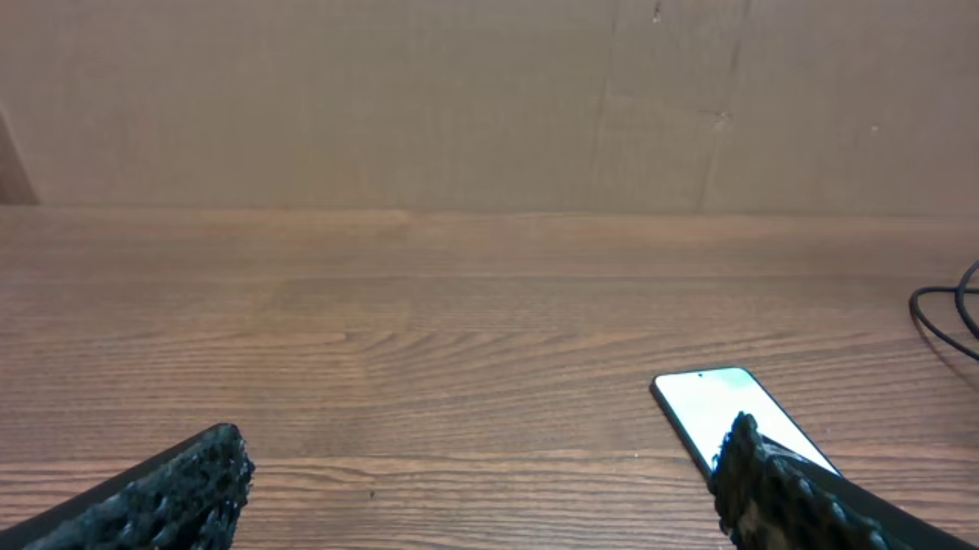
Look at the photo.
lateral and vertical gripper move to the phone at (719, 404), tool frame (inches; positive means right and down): 6.1, 6.0
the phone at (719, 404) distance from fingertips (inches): 11.4
